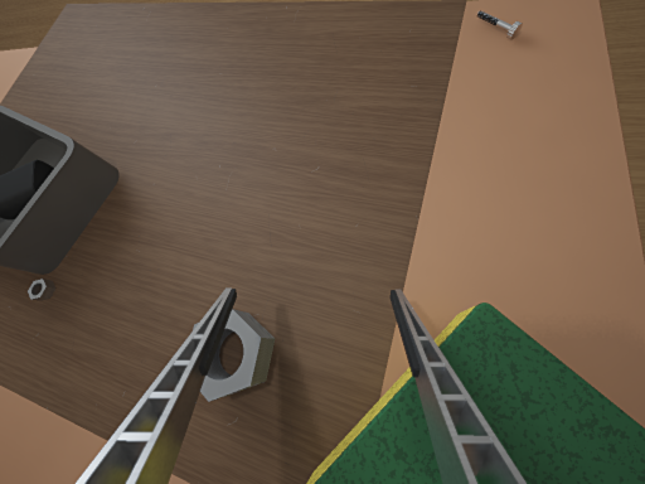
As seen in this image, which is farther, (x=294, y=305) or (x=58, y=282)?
(x=58, y=282)

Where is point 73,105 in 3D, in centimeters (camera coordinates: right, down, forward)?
(-22.2, -12.2, 27.4)

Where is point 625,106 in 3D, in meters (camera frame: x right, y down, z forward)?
(0.885, -0.396, 0.895)

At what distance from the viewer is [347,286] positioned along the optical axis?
0.17 meters

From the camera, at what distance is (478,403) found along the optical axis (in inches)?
4.26

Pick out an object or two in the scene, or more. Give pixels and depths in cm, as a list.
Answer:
- plug [22,187]: 22.0 cm
- sponge [515,405]: 10.6 cm
- nut [252,361]: 14.9 cm
- bolt [502,24]: 20.0 cm
- tray [57,197]: 20.2 cm

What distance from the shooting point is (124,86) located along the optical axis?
0.878ft

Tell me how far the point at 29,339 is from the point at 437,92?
0.32m

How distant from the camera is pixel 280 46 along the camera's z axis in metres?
0.24

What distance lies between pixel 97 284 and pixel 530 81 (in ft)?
1.01

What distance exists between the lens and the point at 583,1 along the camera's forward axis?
20.0 cm

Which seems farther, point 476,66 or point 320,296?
point 476,66

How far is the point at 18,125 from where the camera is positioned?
24.7cm

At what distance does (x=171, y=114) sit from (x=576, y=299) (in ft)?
0.96

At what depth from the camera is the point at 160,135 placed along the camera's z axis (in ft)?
0.79

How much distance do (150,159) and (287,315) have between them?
0.16m

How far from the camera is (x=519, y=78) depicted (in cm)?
19.2

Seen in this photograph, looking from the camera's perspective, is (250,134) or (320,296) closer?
(320,296)
